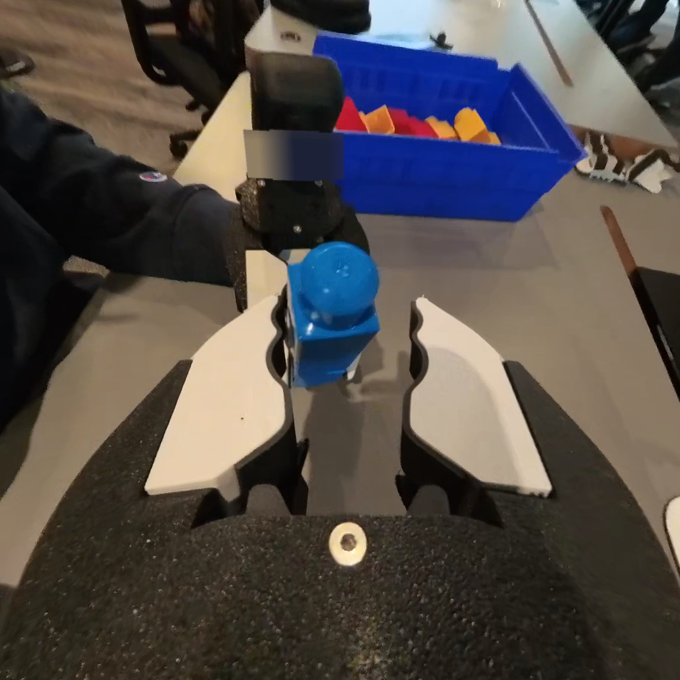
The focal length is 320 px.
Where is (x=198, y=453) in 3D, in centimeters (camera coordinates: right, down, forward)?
(-2.9, 2.3, 6.8)

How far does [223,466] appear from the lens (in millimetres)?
65

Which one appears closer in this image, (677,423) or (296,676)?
(296,676)

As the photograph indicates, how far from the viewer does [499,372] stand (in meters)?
0.086

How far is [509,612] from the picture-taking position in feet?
0.141

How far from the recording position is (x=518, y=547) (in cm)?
4.9

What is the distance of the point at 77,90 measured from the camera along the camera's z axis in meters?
1.480

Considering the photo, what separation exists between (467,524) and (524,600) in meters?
0.011

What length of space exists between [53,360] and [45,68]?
222.5 centimetres

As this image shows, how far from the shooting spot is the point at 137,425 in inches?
2.92

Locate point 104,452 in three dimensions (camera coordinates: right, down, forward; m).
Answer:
(-0.049, 0.023, 0.068)

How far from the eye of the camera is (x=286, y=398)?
8.0cm

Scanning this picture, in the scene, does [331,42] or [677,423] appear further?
[331,42]

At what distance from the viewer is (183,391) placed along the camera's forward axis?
8.2cm

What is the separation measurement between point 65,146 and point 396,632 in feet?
1.274

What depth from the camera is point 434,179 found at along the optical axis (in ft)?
1.112

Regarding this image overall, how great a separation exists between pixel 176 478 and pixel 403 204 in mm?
379

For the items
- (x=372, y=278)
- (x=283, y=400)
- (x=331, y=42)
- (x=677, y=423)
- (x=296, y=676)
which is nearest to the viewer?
(x=296, y=676)

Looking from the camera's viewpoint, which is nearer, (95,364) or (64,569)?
(64,569)

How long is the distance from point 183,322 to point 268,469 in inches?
10.09

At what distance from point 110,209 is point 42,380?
0.147 m

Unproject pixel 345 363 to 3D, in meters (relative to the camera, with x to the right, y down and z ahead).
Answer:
(0.003, 0.011, 0.160)

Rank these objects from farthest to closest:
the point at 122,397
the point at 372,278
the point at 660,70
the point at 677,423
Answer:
the point at 660,70
the point at 677,423
the point at 122,397
the point at 372,278
